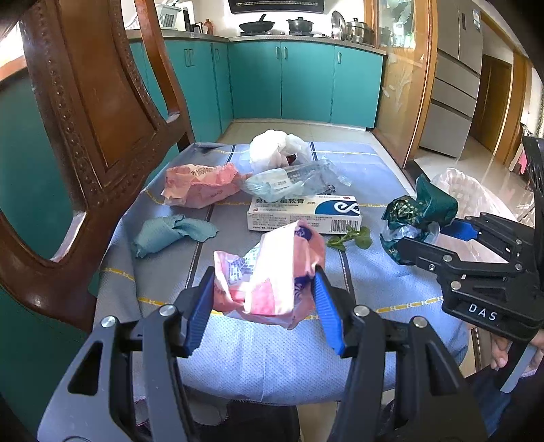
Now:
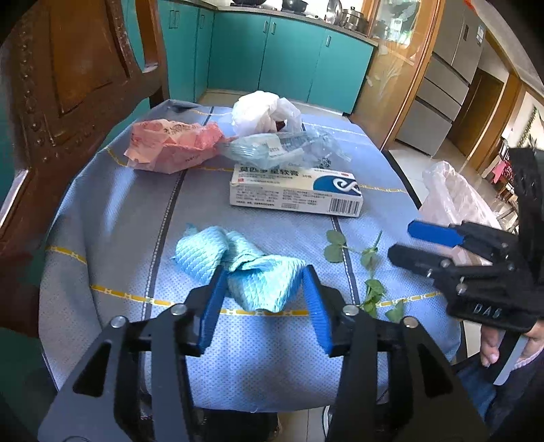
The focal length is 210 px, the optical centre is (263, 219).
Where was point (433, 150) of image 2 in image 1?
[458, 152]
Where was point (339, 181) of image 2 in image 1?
[340, 204]
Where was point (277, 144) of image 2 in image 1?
[285, 178]
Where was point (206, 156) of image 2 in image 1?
[228, 192]
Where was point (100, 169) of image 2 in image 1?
[141, 207]
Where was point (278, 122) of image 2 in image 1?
[289, 157]
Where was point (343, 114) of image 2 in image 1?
[367, 129]
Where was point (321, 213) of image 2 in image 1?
[323, 233]
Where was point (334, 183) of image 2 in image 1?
[335, 206]
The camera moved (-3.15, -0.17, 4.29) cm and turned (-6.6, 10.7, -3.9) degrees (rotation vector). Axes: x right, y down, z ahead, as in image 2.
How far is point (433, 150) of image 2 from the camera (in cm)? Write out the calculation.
In image 1: (458, 152)
Lens distortion: too large to triangulate
Depth ≈ 157.8 cm
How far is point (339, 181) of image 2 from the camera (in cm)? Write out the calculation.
In image 1: (340, 204)
Lens distortion: small
With the camera's turn undone = (340, 204) rotated by (6.6, -10.7, 3.9) degrees = (300, 184)
Parallax in x = 300 - 339 = -39 px
Pixels from centre = 300 - 263 = 37 px
Depth = (focal length * move right - pixels from centre * move ahead) / parallax = (210 * (-3.15) - 37 * 4.29) / (-39) = (-661.5 - 158.73) / (-39) = -820.23 / (-39) = 21.0 cm
